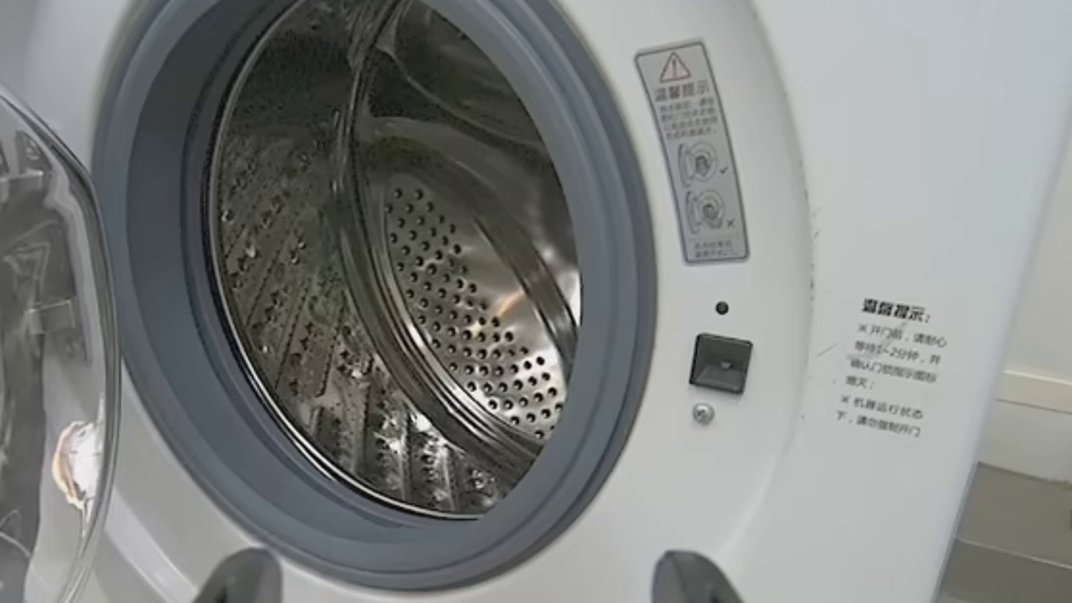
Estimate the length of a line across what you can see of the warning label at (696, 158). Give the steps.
Real span ≈ 8.1 cm
Opposite edges: (670, 47), (721, 259)
Span in the image = sqrt((721 - 670)^2 + (259 - 47)^2) = 218 px
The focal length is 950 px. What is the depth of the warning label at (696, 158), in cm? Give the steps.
Distance = focal length * real span / span in the image = 950 * 8.1 / 218 = 35.3 cm
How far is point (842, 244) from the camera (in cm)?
32.2
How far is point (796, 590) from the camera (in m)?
0.371
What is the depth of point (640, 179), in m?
0.372
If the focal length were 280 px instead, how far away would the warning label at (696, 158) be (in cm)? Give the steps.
Distance = focal length * real span / span in the image = 280 * 8.1 / 218 = 10.4 cm
